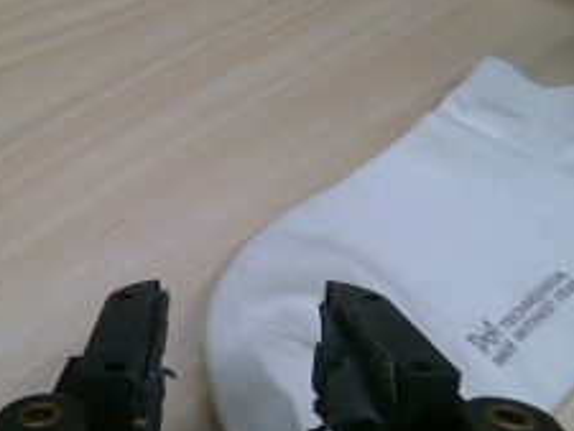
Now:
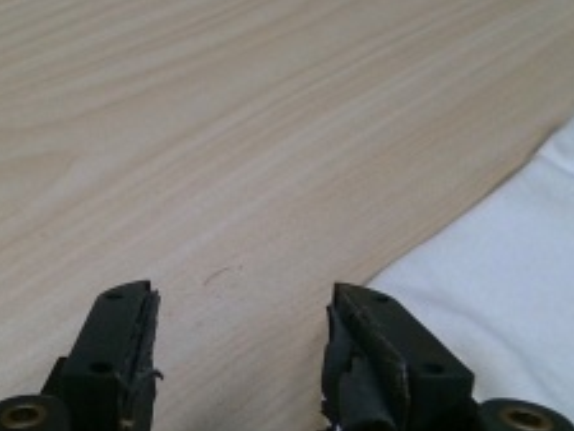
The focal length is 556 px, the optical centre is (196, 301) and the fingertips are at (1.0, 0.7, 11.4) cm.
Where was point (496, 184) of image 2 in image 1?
[395, 137]
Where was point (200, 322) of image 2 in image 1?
[95, 271]
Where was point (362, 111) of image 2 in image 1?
[270, 68]
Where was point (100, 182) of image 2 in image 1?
[2, 138]
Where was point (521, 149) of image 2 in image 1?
[422, 103]
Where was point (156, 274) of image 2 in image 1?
[52, 225]
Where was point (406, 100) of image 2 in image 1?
[315, 58]
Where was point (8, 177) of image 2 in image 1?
out of view
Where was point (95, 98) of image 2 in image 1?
[1, 57]
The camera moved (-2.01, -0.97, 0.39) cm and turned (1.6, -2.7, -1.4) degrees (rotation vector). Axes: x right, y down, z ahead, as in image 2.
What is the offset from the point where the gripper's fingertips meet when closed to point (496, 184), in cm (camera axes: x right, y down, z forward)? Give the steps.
In image 1: (395, 137)
Lens distortion: small
Without the rotation = (395, 137) rotated by (-1.6, 2.7, 1.4) degrees = (427, 156)
Parallax in x = 427 - 496 = -69 px
Pixels from centre = 427 - 196 = 231 px
Depth = (focal length × move right - pixels from centre × move ahead) / parallax = (556 × (-2.01) - 231 × 0.39) / (-69) = (-1117.56 - 90.09) / (-69) = -1207.65 / (-69) = 17.5 cm
Right of the camera = (x - centre x) × depth / focal length = (496 - 196) × 17.5 / 556 = 9.4 cm
Down from the camera = (y - centre y) × depth / focal length = (184 - 301) × 17.5 / 556 = -3.7 cm
Offset = (right, down, depth) - fingertips = (9.4, -3.7, 17.5) - (1.0, 0.7, 11.4) = (8.4, -4.4, 6.1) cm
Between the fingers? no
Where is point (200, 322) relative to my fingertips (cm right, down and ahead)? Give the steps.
In image 1: (95, 271)
Lens distortion: small
Without the rotation = (95, 271) rotated by (-1.6, 2.7, 1.4) degrees = (123, 285)
Parallax in x = 123 - 200 = -77 px
Pixels from centre = 123 - 196 = -73 px
Depth = (focal length × move right - pixels from centre × move ahead) / parallax = (556 × (-2.01) - (-73) × 0.39) / (-77) = (-1117.56 - (-28.47)) / (-77) = -1089.09 / (-77) = 14.1 cm
Right of the camera = (x - centre x) × depth / focal length = (200 - 196) × 14.1 / 556 = 0.1 cm
Down from the camera = (y - centre y) × depth / focal length = (322 - 301) × 14.1 / 556 = 0.5 cm
Offset = (right, down, depth) - fingertips = (0.1, 0.5, 14.1) - (1.0, 0.7, 11.4) = (-0.9, -0.2, 2.7) cm
Between the fingers? no
